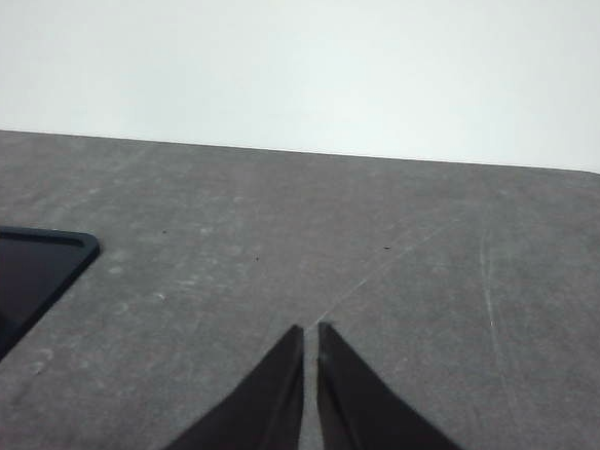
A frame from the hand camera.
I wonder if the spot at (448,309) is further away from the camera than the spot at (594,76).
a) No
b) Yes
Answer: a
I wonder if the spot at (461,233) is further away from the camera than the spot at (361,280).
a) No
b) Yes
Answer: b
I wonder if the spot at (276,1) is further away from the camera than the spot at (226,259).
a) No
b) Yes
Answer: b
